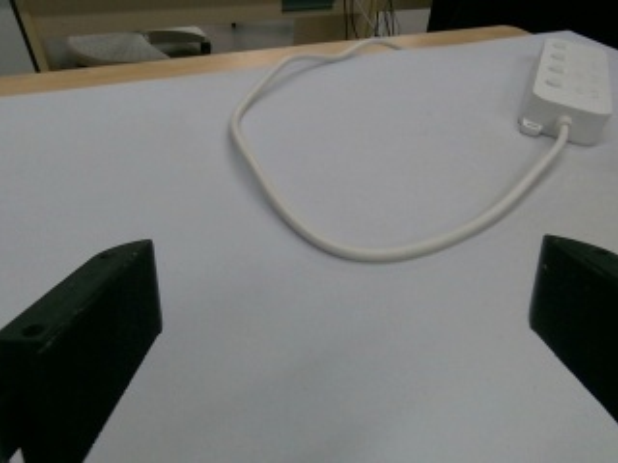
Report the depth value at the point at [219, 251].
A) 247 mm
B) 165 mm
A
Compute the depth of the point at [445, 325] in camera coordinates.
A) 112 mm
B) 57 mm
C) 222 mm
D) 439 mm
C
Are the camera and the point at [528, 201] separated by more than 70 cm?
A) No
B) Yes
A
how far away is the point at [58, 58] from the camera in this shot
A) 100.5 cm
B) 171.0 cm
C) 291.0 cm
B
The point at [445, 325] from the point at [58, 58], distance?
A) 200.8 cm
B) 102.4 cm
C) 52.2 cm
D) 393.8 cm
A
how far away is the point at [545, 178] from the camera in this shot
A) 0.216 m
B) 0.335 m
B
